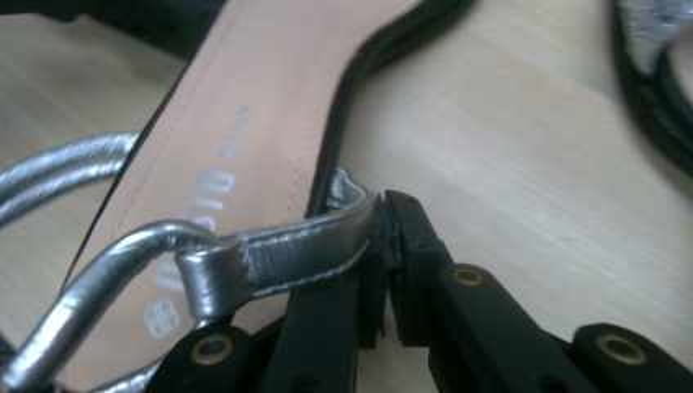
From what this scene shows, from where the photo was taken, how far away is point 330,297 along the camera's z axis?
0.065 metres

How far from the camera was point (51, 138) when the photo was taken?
5.54 inches

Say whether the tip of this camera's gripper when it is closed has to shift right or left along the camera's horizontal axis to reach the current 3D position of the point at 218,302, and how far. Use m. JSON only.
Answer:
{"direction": "left", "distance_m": 0.031}

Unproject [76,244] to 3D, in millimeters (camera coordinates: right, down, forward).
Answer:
(-101, 18, 132)

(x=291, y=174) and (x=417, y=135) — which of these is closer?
(x=291, y=174)

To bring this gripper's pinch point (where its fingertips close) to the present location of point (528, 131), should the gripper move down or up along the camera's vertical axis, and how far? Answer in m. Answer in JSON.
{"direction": "up", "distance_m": 0.028}

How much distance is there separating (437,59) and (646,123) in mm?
69

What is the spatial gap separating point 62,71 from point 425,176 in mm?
153

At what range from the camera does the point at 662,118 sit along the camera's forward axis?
0.351ft

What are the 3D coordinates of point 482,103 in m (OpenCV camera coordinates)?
(0.047, -0.032, 0.122)

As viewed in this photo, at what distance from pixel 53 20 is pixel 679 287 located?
0.249 m

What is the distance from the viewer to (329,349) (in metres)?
0.053

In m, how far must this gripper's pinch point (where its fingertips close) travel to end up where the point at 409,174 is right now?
0.021

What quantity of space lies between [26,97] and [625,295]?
23.0 centimetres

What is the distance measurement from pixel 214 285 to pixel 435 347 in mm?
45

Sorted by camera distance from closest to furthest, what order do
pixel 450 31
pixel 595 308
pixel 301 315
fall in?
pixel 301 315 → pixel 595 308 → pixel 450 31

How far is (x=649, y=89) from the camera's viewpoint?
0.109 metres

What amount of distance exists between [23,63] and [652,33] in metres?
0.233

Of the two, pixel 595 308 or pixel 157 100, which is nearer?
pixel 595 308

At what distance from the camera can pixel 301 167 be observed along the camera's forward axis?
0.083 m

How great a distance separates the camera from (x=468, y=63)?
0.125 m

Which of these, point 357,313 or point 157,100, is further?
point 157,100

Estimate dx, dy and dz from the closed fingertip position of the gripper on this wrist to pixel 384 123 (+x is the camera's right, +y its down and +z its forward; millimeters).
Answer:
(5, -32, 13)

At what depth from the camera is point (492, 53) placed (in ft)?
0.408

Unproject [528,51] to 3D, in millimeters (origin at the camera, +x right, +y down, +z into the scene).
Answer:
(63, -50, 123)

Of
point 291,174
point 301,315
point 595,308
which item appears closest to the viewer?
point 301,315

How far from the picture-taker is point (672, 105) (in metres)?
0.105
